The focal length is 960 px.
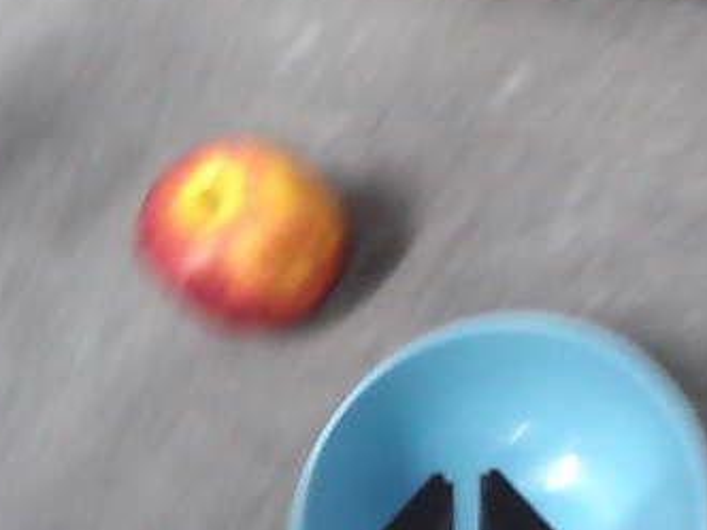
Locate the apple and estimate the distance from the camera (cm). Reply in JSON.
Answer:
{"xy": [243, 230], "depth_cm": 35.6}

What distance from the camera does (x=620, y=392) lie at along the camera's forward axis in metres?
0.273

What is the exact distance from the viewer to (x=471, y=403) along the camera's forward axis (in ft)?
1.022

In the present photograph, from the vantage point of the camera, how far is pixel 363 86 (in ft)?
1.495

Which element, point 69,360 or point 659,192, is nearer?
point 659,192

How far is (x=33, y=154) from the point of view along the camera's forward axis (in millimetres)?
530

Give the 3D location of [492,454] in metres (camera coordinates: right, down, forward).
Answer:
(0.046, 0.063, 0.316)

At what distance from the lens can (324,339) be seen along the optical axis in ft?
1.268

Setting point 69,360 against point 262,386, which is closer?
point 262,386

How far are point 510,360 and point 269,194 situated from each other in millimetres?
116

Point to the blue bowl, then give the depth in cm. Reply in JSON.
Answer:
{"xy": [584, 499], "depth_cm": 30.2}

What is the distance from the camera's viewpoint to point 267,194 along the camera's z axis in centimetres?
36.1

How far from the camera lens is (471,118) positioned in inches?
16.44

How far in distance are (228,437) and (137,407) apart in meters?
0.049

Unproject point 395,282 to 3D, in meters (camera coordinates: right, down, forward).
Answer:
(0.017, 0.007, 0.387)

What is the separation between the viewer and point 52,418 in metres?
0.424

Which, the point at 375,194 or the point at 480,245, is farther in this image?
the point at 375,194

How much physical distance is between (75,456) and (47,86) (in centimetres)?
24.0

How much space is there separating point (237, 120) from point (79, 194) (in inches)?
3.45
